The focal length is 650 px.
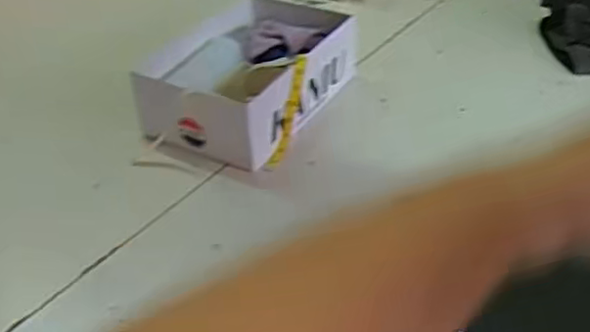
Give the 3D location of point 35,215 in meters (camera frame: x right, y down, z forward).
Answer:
(-0.447, 0.086, 1.126)

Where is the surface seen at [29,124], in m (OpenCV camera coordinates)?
(-0.478, -0.074, 1.179)

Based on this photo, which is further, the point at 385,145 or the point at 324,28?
the point at 324,28

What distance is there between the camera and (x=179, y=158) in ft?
3.460

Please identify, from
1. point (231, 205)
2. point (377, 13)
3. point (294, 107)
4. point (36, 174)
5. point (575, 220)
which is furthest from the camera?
point (377, 13)

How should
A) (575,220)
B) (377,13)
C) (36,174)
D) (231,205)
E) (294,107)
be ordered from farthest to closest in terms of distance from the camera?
1. (377,13)
2. (36,174)
3. (294,107)
4. (231,205)
5. (575,220)

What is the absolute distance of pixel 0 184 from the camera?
1086 millimetres

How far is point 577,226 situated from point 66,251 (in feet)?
3.379

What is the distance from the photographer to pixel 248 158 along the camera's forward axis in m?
1.007

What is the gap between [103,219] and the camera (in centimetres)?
123.3

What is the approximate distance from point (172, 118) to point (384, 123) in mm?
348

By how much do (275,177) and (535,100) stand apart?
1.524 feet

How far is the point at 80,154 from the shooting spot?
1.245 m

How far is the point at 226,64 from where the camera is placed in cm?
120.3

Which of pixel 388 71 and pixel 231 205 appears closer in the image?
pixel 231 205

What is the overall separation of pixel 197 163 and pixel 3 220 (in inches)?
13.20

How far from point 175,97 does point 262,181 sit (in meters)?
0.200

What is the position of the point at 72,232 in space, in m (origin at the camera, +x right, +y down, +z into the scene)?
(-0.401, 0.120, 1.176)

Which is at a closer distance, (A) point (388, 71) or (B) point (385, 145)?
(B) point (385, 145)

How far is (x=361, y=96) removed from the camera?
1.156m

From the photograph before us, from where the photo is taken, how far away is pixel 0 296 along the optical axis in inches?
39.45

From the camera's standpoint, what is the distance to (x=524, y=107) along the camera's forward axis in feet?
3.553

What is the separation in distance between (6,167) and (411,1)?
1.011 meters
